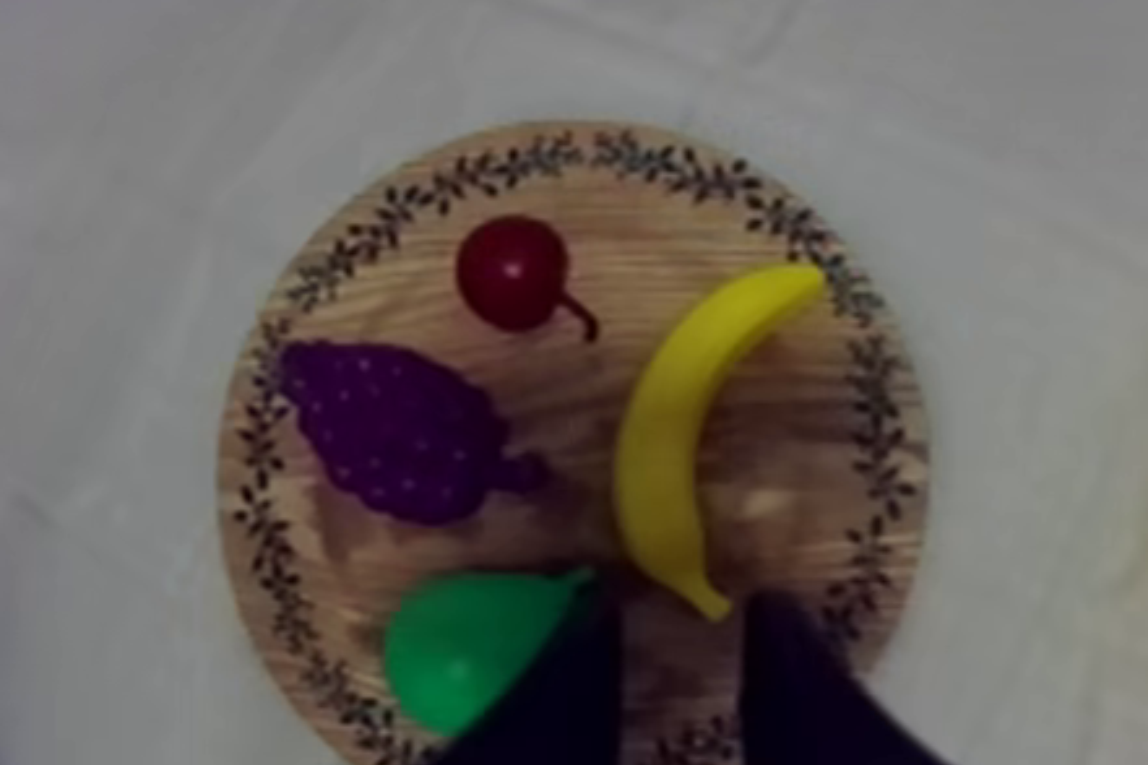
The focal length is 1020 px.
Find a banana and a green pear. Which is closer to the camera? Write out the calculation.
Banana: at (678, 454), depth ≈ 38.8 cm
Green pear: at (456, 654), depth ≈ 34.9 cm
Comparison: 34.9 < 38.8
Closer: green pear
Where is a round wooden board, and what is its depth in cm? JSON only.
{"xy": [857, 389], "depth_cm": 41.6}
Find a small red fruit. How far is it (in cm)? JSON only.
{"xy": [514, 266], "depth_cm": 38.8}
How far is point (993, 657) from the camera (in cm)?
41.0
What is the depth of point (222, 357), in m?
0.423
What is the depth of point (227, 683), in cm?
40.0
